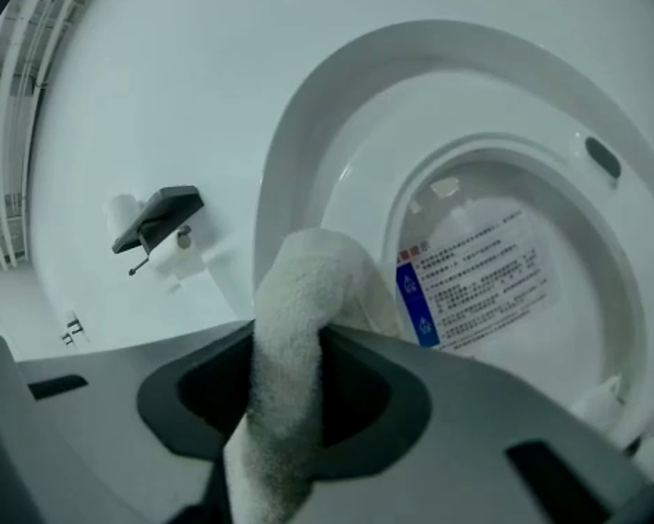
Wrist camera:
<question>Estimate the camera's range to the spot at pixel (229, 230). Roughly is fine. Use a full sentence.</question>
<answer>The spot at pixel (229, 230) lies at roughly 39 centimetres from the camera.</answer>
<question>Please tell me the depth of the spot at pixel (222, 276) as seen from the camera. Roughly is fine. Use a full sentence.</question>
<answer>From where the picture was taken, the spot at pixel (222, 276) is about 41 centimetres away.</answer>
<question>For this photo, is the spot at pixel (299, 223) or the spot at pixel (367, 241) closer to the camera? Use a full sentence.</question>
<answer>In the depth comparison of the spot at pixel (299, 223) and the spot at pixel (367, 241), the closer one is the spot at pixel (367, 241).</answer>
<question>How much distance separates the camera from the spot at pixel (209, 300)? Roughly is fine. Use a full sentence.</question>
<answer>The scene depth at the spot at pixel (209, 300) is 40 centimetres.</answer>
